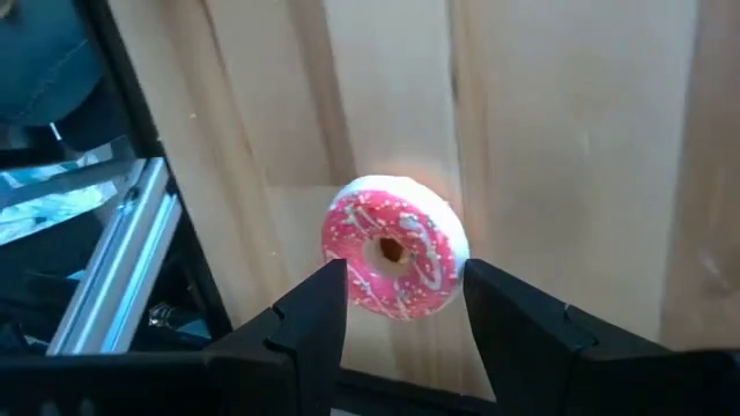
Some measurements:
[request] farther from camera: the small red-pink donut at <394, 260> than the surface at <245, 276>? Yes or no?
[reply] No.
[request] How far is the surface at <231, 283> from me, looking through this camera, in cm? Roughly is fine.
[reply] 19 cm.
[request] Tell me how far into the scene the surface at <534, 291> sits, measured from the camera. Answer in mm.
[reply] 83 mm.
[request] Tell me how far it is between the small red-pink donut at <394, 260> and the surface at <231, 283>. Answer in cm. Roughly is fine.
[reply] 11 cm.
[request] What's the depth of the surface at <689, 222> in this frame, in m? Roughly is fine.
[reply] 0.09 m.
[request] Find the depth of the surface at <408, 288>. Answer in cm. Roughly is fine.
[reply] 12 cm.
